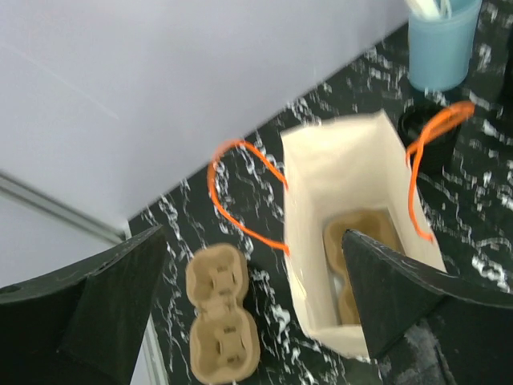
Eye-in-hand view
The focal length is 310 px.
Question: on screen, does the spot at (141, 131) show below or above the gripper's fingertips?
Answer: above

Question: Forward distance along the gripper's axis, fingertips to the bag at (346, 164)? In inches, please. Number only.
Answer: 8.0

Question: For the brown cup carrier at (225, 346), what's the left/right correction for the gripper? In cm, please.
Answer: left by 5.1

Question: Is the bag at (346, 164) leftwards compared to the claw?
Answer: no

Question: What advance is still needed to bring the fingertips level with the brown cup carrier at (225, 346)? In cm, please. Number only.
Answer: 6.0

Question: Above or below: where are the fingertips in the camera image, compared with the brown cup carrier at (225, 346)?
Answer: above

